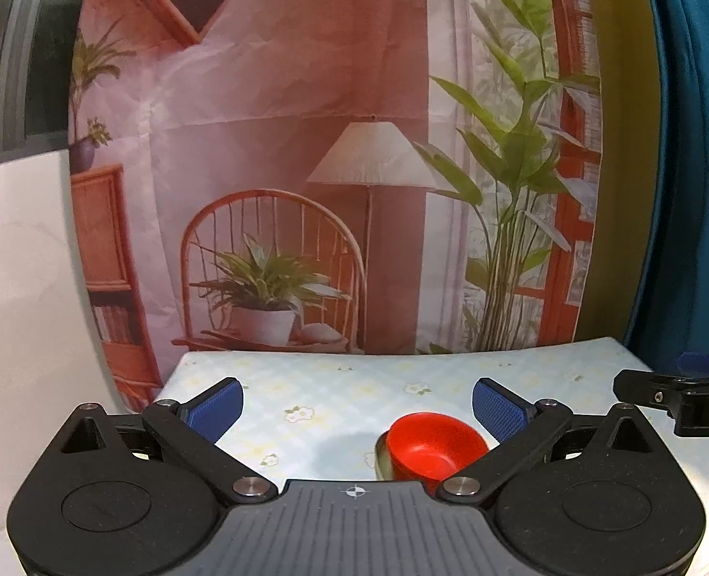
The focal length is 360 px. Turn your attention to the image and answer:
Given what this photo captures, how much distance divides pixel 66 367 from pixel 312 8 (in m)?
1.13

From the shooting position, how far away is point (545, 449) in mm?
70

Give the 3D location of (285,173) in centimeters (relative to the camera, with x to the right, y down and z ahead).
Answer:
(-13.3, -22.0, 65.3)

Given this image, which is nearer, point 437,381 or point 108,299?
point 437,381

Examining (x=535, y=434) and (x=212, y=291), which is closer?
(x=535, y=434)

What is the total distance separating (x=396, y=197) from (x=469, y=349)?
374 mm

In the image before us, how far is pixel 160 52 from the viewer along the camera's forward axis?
1.839 ft

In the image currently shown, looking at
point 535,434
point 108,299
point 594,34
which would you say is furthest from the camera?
point 108,299

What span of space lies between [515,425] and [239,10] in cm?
79.5

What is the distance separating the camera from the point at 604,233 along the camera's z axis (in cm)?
66.3

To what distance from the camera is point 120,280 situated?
742 millimetres

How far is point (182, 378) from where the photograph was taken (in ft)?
1.96

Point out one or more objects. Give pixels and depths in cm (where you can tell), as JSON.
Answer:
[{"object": "gold-coloured plate", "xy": [381, 456]}, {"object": "white wall", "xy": [25, 284]}, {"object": "small red bowl", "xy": [432, 449], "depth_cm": 40.0}]

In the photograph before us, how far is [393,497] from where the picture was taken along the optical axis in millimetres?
57

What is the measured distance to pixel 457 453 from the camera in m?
0.39

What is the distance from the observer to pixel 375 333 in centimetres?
76.9

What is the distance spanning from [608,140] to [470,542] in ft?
2.78

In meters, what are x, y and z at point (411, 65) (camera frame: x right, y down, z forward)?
(0.105, -0.417, 0.569)
